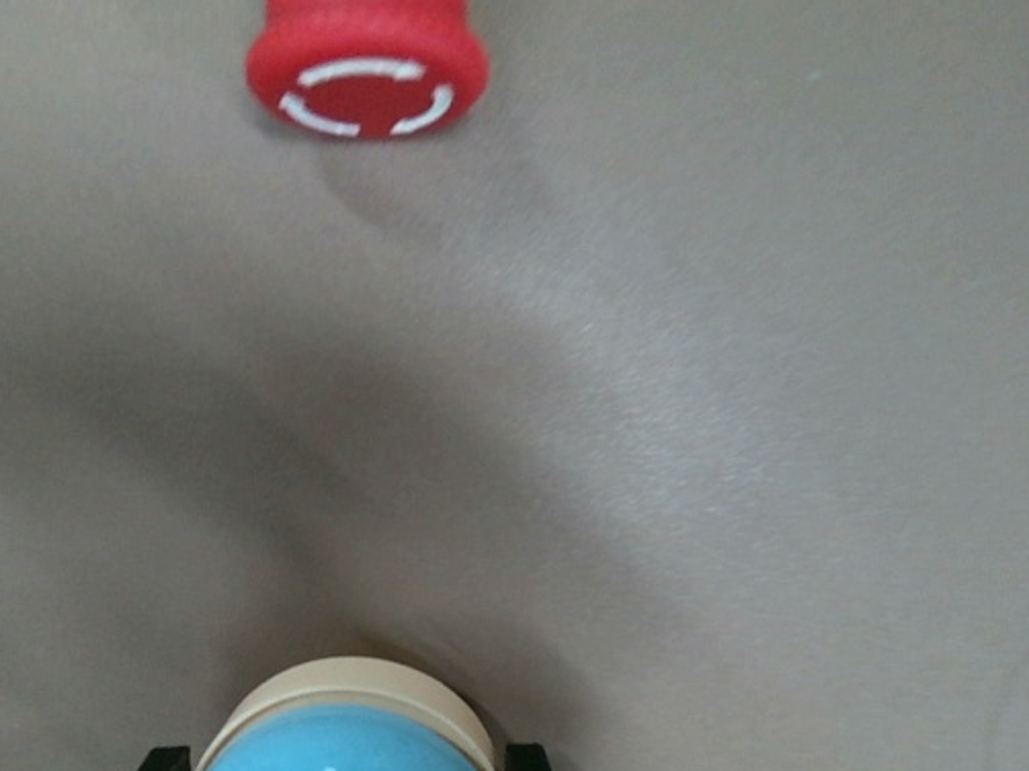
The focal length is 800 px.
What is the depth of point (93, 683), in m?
0.163
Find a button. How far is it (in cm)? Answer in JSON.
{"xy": [378, 66], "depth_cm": 11.7}
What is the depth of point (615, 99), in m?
0.141
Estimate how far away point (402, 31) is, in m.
0.112
